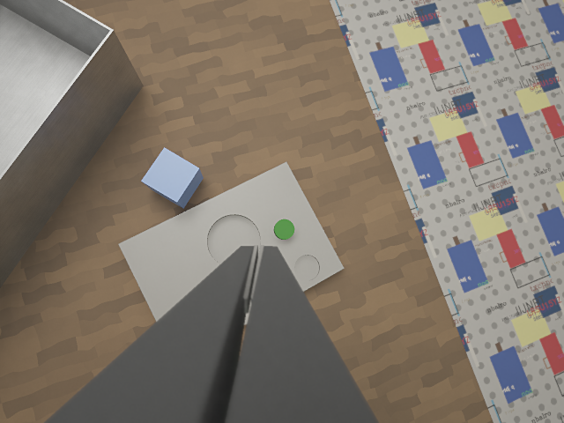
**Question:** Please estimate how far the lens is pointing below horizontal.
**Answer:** 79°

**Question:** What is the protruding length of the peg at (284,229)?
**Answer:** 0.7 cm

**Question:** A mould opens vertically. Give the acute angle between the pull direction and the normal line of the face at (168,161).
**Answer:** 0°

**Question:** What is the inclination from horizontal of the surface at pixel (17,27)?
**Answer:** 0°

